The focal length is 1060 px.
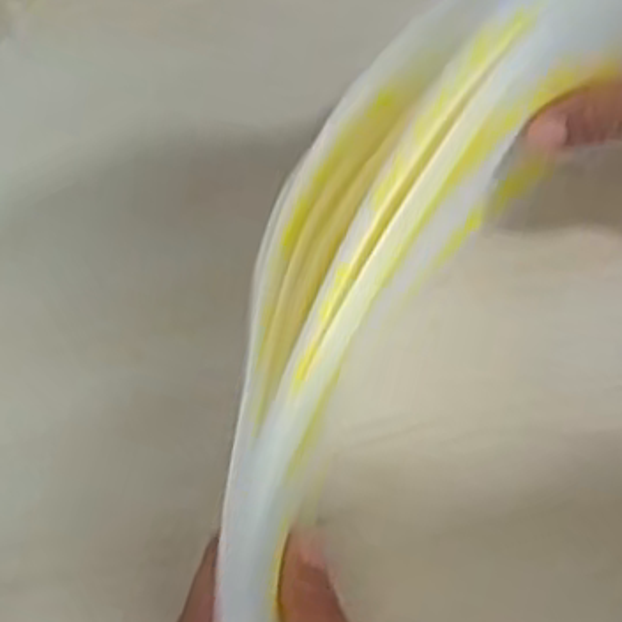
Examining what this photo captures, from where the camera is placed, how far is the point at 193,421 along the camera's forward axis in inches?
18.29

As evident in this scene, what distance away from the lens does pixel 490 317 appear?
1.602 feet

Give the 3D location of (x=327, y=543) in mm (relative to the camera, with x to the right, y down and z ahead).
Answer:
(7, 99, 445)

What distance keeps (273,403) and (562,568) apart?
19.6cm

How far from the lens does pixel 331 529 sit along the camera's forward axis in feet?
1.467

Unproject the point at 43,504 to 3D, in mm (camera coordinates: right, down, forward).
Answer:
(-116, 84, 445)

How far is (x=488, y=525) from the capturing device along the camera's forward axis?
456 millimetres

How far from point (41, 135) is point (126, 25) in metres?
0.070

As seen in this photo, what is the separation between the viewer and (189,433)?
46.3 centimetres

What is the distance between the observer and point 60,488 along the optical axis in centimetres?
44.8

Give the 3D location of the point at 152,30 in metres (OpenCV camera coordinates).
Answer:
(-0.077, -0.133, 0.524)

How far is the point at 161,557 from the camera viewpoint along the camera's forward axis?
44.4cm

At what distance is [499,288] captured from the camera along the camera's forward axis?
19.40 inches

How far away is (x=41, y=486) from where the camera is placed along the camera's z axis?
447 mm

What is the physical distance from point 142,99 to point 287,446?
0.815 ft

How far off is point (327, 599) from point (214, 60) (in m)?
0.275

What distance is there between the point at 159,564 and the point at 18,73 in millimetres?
241

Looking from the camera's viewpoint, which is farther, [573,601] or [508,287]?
[508,287]

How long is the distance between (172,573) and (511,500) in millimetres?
150
